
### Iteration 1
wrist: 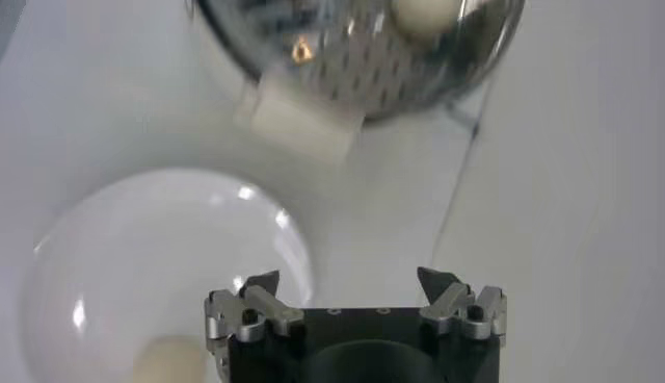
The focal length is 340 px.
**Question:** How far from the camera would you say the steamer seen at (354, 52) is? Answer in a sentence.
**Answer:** The steamer seen at (354, 52) has a depth from the camera of 324 mm.


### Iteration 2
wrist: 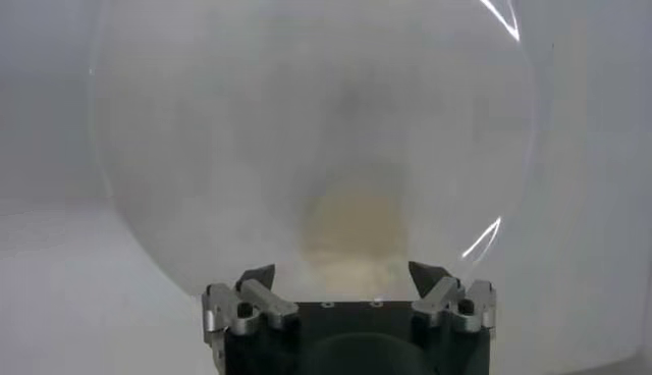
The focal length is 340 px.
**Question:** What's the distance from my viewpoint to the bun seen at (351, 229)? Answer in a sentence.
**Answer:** The camera is separated from the bun seen at (351, 229) by 264 mm.

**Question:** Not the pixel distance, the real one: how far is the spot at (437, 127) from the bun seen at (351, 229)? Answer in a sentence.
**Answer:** Between the spot at (437, 127) and the bun seen at (351, 229), the distance is 106 mm.

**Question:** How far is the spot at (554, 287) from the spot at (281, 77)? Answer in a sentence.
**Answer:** The 3D distance between the spot at (554, 287) and the spot at (281, 77) comes to 323 mm.


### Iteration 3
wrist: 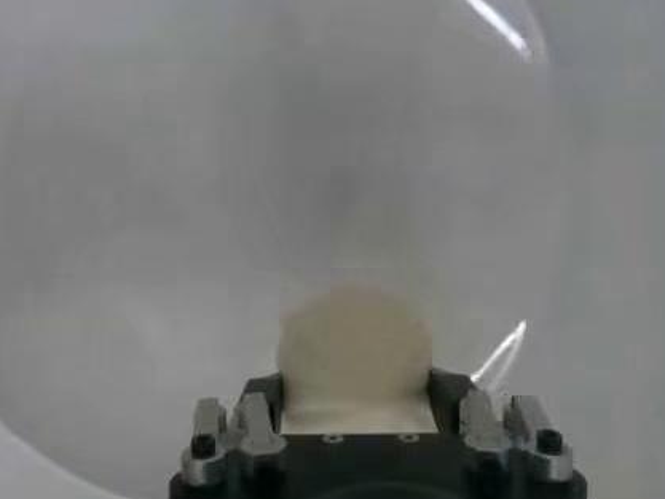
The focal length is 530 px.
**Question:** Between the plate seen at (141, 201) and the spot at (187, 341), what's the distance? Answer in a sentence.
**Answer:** The straight-line distance between the plate seen at (141, 201) and the spot at (187, 341) is 70 mm.

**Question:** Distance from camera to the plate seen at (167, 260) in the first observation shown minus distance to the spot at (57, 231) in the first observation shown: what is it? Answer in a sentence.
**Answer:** The additional distance from the camera to the plate seen at (167, 260) in the first observation shown, beyond the spot at (57, 231) in the first observation shown, is 55 mm.


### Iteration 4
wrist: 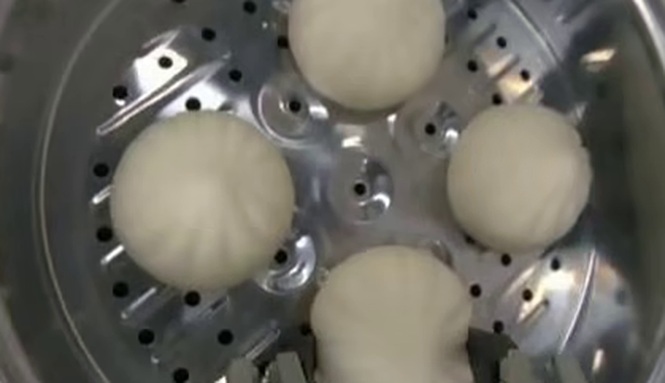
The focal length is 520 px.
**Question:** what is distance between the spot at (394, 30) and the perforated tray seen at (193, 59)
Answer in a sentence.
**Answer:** The spot at (394, 30) and the perforated tray seen at (193, 59) sit about 97 mm from each other.

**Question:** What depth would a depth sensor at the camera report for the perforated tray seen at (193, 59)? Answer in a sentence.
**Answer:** The camera sees the perforated tray seen at (193, 59) at a depth of 256 mm.

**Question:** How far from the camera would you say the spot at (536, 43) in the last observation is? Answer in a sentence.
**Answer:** The spot at (536, 43) in the last observation sits 282 mm from the camera.

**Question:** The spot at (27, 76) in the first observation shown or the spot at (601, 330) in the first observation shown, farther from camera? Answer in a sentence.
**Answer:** Of the spot at (27, 76) in the first observation shown and the spot at (601, 330) in the first observation shown, the camera is farther from the spot at (601, 330) in the first observation shown.

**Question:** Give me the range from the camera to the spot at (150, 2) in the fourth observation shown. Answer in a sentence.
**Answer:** The estimated depth of the spot at (150, 2) in the fourth observation shown from the camera is 255 mm.

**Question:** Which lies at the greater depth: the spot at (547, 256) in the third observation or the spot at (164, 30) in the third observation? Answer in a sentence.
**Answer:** As for the spot at (547, 256) in the third observation and the spot at (164, 30) in the third observation, the farther away is the spot at (547, 256) in the third observation.

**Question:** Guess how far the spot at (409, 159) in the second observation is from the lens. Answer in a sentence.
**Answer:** Relative to the camera, the spot at (409, 159) in the second observation sits at a depth of 267 mm.

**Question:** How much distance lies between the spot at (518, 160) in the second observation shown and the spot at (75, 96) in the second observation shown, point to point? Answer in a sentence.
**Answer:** A string stretched from the spot at (518, 160) in the second observation shown to the spot at (75, 96) in the second observation shown would measure 337 mm.

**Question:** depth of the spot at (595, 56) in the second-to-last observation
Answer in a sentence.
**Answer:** From where the picture was taken, the spot at (595, 56) in the second-to-last observation is about 311 mm away.

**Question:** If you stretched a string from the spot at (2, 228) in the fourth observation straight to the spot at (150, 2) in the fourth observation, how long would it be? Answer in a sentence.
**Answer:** The direct distance between the spot at (2, 228) in the fourth observation and the spot at (150, 2) in the fourth observation works out to 124 mm.

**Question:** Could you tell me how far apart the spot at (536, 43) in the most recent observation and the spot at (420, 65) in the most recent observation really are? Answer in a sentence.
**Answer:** The estimated distance from the spot at (420, 65) in the most recent observation to the spot at (536, 43) in the most recent observation is 90 mm.

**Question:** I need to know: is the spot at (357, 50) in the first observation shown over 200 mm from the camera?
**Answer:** Yes.

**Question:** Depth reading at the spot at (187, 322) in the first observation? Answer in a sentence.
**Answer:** The spot at (187, 322) in the first observation is at a depth of 419 mm.

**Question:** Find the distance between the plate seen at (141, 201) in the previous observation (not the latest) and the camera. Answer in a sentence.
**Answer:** Judging by eye, the plate seen at (141, 201) in the previous observation (not the latest) is 243 mm from the camera.

